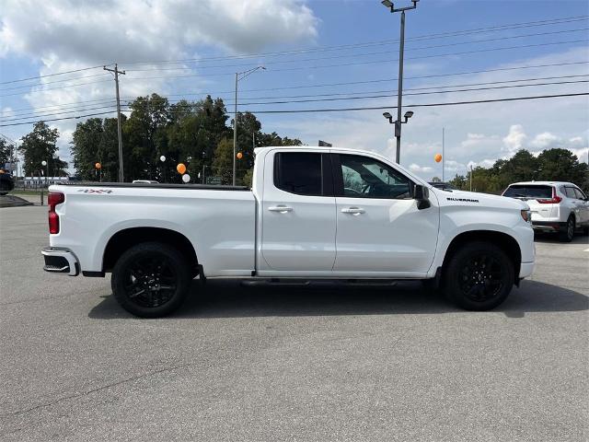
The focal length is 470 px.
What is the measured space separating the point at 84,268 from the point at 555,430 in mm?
4694

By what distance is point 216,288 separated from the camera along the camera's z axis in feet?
22.9

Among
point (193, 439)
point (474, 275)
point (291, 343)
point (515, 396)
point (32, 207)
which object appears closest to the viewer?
point (193, 439)

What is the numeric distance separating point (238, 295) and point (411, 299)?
2.39 meters

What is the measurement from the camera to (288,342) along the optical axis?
183 inches

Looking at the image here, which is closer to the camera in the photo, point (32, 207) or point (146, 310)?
point (146, 310)

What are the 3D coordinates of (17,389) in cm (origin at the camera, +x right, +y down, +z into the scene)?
(-212, 128, 356)

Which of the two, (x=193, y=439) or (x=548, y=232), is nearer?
(x=193, y=439)

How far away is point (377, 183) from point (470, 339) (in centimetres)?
203

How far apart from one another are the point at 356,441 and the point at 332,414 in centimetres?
34

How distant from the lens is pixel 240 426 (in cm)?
304

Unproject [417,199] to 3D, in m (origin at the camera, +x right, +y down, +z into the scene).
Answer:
(1.44, -0.25, 5.47)

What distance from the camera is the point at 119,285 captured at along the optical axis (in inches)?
206

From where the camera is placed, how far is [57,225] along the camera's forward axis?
17.0 feet

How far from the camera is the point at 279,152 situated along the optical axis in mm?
5602

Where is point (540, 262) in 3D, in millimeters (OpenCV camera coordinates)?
(5113, 870, 9695)

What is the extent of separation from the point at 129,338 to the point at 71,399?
131 cm

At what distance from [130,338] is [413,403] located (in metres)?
2.87

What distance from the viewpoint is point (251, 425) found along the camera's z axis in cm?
305

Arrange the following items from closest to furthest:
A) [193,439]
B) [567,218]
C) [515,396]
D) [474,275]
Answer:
[193,439] < [515,396] < [474,275] < [567,218]

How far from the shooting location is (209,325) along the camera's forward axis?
204 inches

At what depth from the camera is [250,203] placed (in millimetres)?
5309

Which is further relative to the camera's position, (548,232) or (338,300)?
(548,232)
